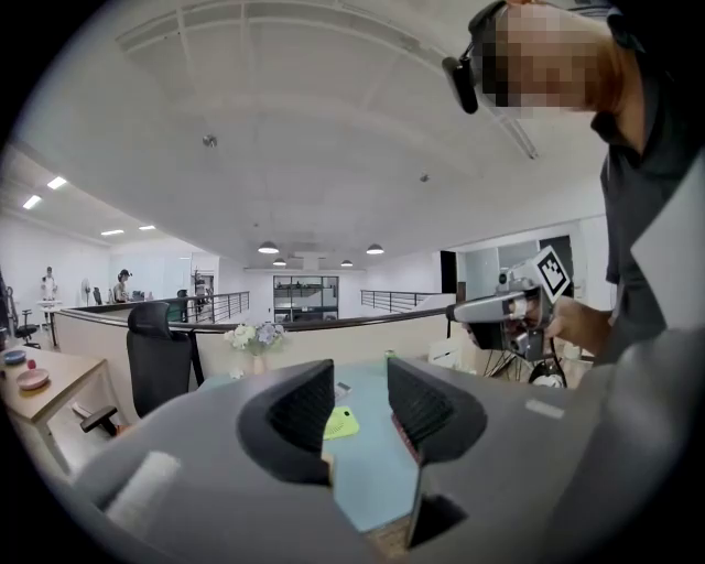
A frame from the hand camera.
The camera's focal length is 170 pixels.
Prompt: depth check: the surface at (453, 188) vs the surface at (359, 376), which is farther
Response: The surface at (453, 188).

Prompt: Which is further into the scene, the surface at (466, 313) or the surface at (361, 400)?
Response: The surface at (361, 400).

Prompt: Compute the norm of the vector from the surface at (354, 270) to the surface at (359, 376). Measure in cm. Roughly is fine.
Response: Approximately 714 cm.

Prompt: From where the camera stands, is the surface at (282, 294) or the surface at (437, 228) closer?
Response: The surface at (437, 228).

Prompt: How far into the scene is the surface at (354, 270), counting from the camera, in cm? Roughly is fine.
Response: Approximately 791 cm.

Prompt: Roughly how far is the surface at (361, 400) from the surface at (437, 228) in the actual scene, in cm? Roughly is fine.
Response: Approximately 426 cm.

